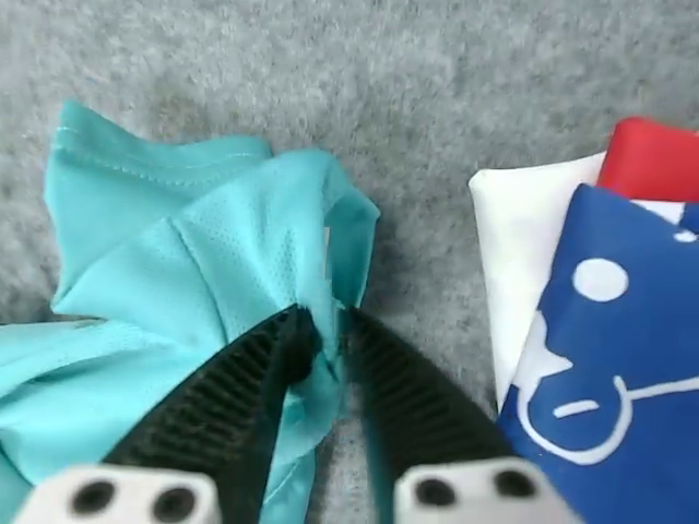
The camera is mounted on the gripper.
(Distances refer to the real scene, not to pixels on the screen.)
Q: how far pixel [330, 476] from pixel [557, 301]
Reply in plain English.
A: Just about 4.5 inches.
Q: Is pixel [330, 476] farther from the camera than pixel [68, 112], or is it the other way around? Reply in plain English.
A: Pixel [330, 476], it's more distant.
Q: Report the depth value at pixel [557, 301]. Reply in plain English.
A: I'd estimate 4.8 inches.
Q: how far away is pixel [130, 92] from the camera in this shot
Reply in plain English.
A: About 6.4 inches.
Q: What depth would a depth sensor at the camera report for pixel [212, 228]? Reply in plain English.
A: 5.4 inches, roughly.
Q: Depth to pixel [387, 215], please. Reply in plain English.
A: Its depth is about 6.5 inches.
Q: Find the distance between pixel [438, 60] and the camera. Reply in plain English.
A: The depth is 6.0 inches.
